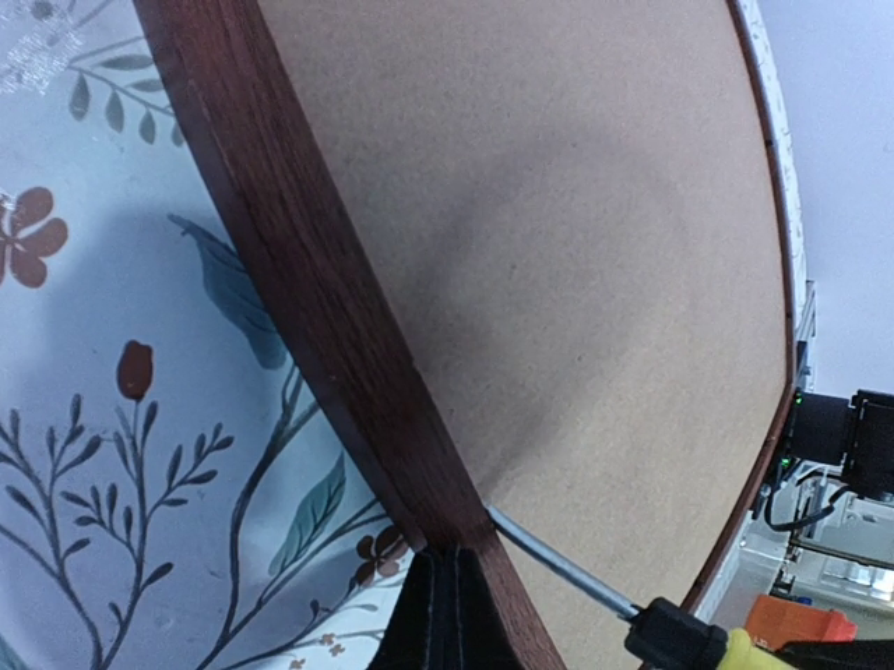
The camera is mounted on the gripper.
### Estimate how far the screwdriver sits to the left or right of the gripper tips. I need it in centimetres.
4.3 cm right

